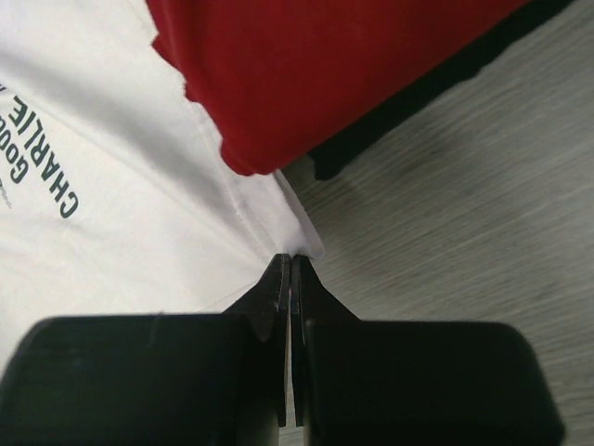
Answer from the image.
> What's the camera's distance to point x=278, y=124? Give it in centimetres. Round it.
12
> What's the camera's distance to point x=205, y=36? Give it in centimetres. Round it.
11
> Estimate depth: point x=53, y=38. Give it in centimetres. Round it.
26
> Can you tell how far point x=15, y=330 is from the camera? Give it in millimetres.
359
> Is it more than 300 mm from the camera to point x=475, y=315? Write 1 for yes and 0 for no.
0
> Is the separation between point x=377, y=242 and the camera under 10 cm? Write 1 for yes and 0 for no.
0
